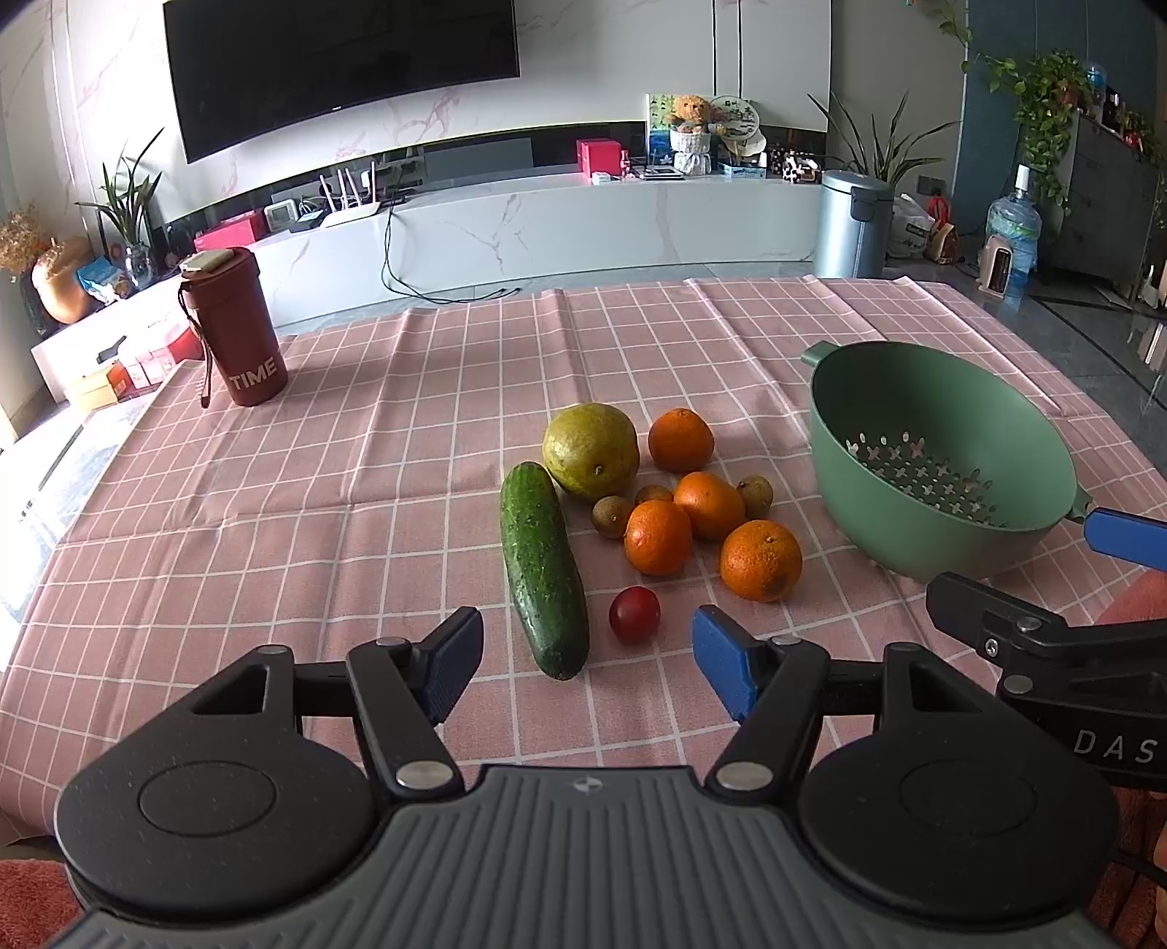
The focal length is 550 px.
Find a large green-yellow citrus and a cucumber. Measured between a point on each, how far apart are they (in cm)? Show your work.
Large green-yellow citrus: at (591, 452), depth ≈ 32.1 cm
Cucumber: at (542, 566), depth ≈ 27.8 cm
Gap in the image plane ≈ 6.7 cm
Depth gap = 32.1 − 27.8 = 4.3 cm
Straight-line distance = √(gap in the image plane² + depth gap²) = √(6.7² + 4.3²) = 8.0 cm
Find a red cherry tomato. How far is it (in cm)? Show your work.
Position in the image: (635, 614)
Edges: (635, 586), (635, 645)
Apparent size = 645 − 586 = 59 px
True size ≈ 3.1 cm
Distance from the camera = focal length × true size / apparent size = 550 × 3.1 / 59 = 28.9 cm
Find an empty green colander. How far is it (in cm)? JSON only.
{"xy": [941, 468], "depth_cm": 36.4}
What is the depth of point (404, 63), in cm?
125.3
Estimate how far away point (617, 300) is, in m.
0.598
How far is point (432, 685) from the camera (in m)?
0.099
